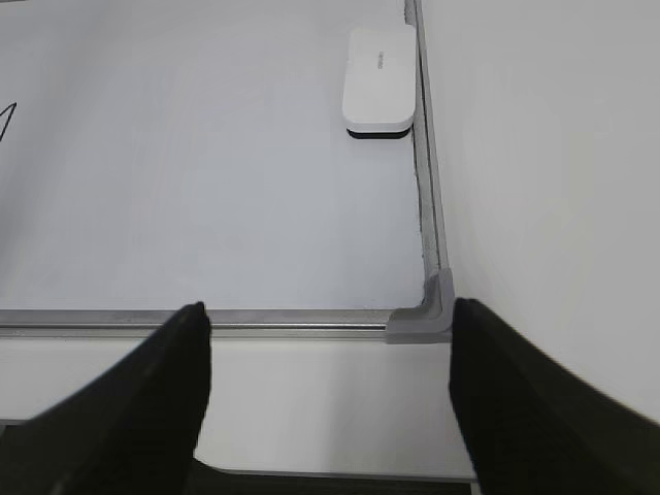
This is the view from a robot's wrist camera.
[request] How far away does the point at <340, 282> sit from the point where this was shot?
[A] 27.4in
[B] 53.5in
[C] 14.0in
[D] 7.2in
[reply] C
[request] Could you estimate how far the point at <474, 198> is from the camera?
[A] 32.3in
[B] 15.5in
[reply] B
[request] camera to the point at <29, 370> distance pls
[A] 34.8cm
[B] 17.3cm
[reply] A
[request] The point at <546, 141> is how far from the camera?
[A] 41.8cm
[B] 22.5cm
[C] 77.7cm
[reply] A
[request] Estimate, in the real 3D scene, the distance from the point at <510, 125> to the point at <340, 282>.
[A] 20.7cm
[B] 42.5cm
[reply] A
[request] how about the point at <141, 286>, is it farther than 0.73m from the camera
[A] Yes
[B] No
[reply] B
